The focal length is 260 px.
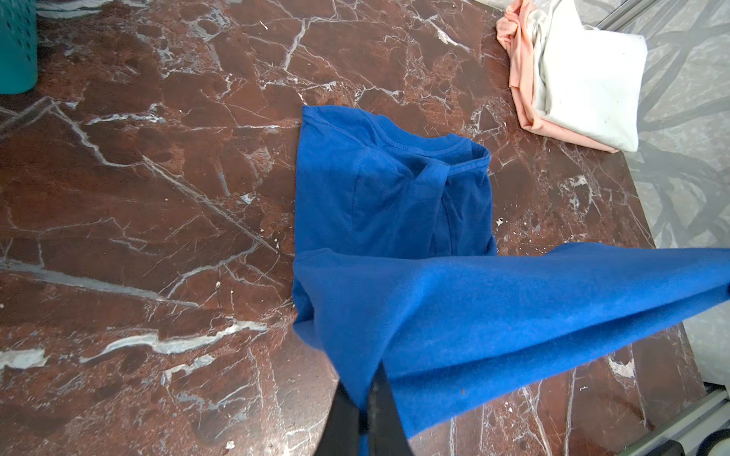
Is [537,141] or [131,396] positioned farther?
[537,141]

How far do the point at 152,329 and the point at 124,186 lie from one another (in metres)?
0.115

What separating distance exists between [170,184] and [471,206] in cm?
32.8

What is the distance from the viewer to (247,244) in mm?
242

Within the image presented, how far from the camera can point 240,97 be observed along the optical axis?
0.892ft

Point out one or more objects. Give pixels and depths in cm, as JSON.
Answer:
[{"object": "marble", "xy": [380, 68], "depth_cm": 35.1}]

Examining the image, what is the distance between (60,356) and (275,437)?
0.166 m

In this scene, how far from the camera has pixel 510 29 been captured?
445mm

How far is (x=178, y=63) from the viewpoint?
0.257 m

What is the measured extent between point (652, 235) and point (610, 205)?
0.138 m

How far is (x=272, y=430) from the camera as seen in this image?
21.5 cm

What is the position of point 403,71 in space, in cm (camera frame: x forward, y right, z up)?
(36.6, 5.7, 20.8)

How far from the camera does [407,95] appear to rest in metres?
0.357

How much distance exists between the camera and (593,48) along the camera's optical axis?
46.5 centimetres

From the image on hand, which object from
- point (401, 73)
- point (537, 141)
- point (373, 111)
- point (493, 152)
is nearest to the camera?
point (373, 111)

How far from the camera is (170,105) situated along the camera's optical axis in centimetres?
24.6

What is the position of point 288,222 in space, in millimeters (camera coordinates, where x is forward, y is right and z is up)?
(260, -76, 4)

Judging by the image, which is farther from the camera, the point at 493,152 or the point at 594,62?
the point at 594,62
